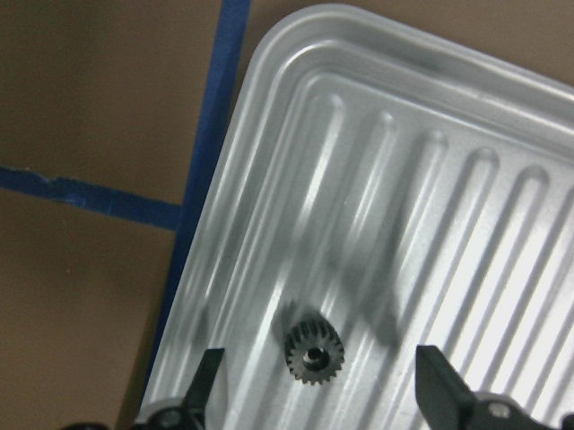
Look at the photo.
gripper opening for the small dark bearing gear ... 2.1 cm.
